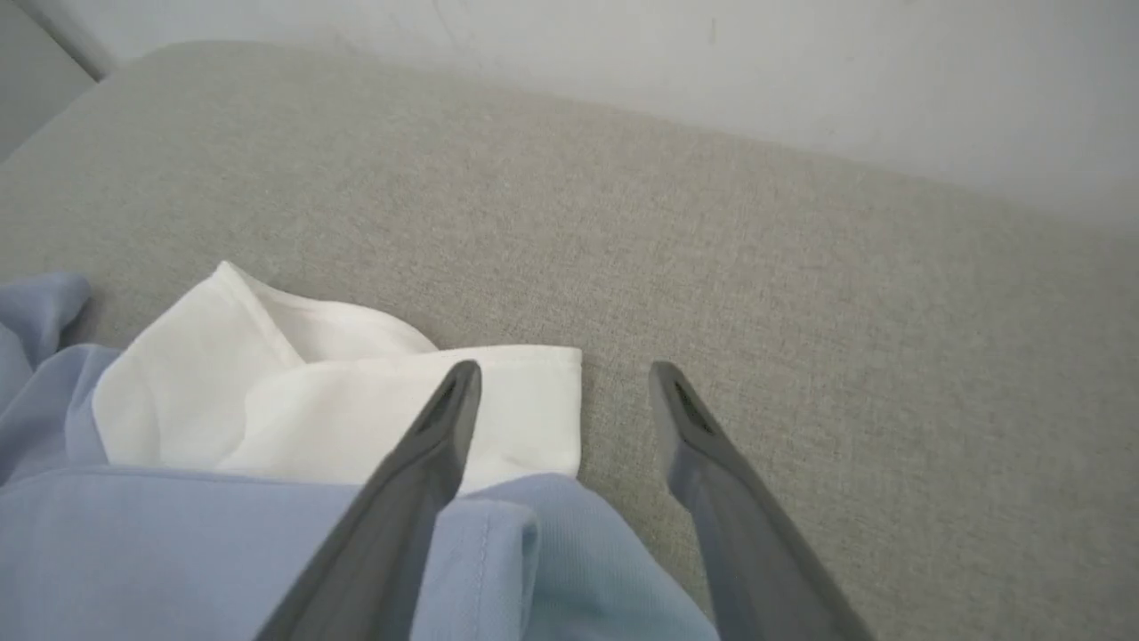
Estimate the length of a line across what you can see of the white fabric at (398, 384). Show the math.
Real size ~ 18.3 cm
Edges: (119, 357), (580, 402)
Size in pixels = sqrt((580 - 119)**2 + (402 - 357)**2) = 463 px
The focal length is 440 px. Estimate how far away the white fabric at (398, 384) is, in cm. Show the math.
Distance = focal length * real size / size in pixels = 440 * 18.3 / 463 = 17.4 cm
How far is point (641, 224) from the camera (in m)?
0.237
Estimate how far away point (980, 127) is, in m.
0.333
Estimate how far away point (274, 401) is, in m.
0.170
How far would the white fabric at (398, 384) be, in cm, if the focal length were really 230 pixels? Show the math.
Distance = focal length * real size / size in pixels = 230 * 18.3 / 463 = 9.1 cm
